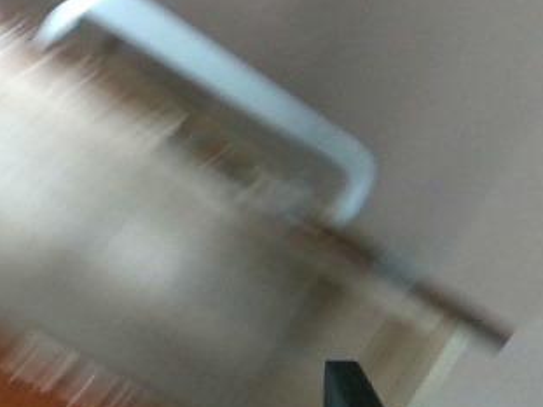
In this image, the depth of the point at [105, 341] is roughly 0.329 metres.
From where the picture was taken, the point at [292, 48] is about 0.466 metres away.
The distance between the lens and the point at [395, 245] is 0.528 metres.
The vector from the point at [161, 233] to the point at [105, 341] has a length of 0.059 metres.
